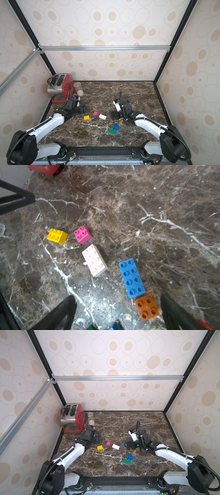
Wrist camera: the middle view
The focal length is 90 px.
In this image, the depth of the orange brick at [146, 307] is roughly 0.152m.
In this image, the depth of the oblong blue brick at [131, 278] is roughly 0.174m.
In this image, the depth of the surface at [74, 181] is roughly 0.347m.
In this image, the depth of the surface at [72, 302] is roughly 0.094m.
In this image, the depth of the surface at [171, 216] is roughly 0.196m.
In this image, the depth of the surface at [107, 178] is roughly 0.295m.
